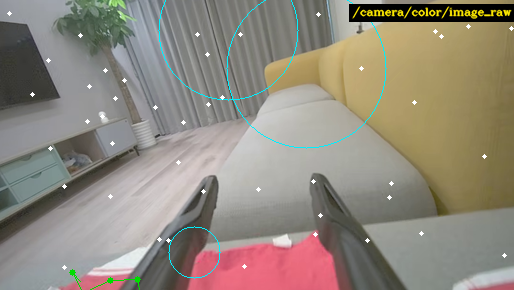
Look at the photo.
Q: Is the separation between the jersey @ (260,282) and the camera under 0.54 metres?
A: Yep.
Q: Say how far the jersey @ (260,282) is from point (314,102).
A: 1.29 metres.
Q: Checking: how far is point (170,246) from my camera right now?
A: 0.07 metres.
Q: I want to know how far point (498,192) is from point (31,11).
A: 3.65 metres.
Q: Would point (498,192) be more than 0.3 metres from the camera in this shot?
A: Yep.
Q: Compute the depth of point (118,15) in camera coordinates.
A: 2.91 metres.
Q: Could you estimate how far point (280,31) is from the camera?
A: 3.33 metres.
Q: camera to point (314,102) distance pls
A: 1.43 metres.
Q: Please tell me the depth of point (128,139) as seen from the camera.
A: 2.79 metres.
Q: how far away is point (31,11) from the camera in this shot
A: 2.37 metres.
